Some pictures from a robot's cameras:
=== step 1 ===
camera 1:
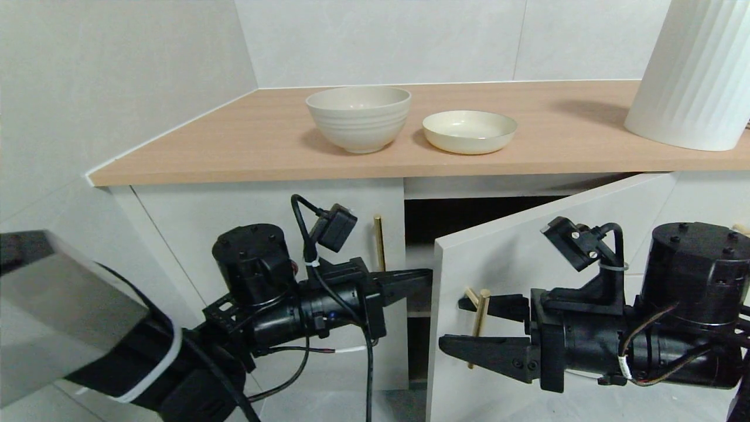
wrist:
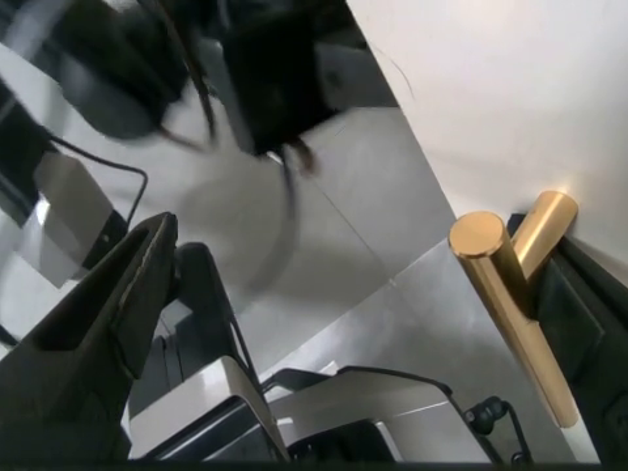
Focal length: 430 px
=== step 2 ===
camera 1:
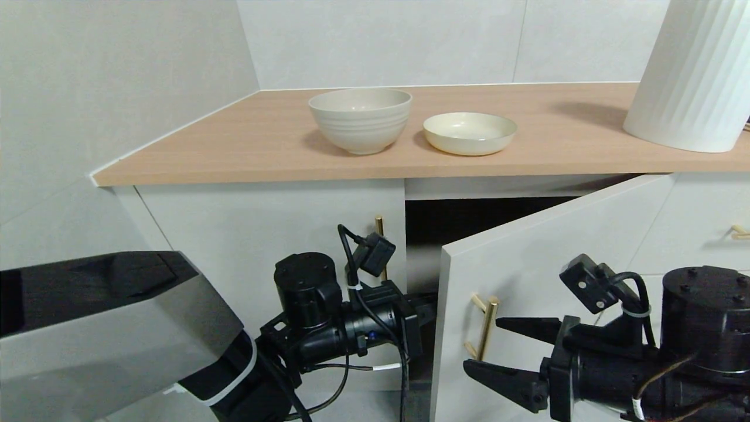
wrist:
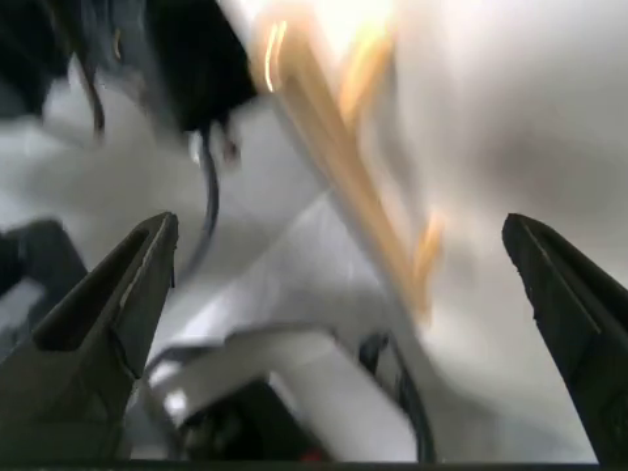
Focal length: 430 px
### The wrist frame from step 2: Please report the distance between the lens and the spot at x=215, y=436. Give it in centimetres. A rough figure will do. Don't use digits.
Sixty-six centimetres.

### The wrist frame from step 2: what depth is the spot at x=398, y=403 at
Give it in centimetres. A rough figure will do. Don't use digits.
Sixty-nine centimetres.

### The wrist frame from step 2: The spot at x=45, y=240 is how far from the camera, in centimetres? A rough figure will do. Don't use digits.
Fifty-nine centimetres.

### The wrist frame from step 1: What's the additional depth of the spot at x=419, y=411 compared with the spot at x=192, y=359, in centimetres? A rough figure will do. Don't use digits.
Sixteen centimetres.

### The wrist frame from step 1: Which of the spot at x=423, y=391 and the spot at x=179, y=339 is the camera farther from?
The spot at x=423, y=391.

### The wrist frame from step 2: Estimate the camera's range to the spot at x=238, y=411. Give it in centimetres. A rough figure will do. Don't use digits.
Sixty-eight centimetres.

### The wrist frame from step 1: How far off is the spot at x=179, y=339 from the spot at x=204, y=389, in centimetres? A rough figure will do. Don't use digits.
Thirteen centimetres.

